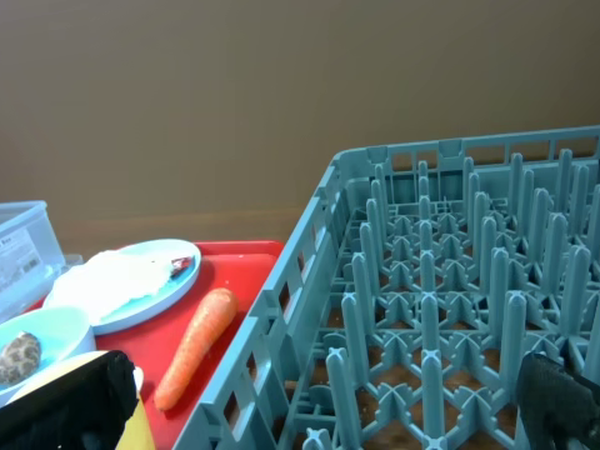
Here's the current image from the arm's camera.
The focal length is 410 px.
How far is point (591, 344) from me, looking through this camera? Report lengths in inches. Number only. 9.7
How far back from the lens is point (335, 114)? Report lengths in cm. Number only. 55.8
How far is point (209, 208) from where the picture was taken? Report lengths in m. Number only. 0.697
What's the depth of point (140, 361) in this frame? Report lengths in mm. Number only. 398
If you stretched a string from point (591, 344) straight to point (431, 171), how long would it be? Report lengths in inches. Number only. 12.4
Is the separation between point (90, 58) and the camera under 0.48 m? no
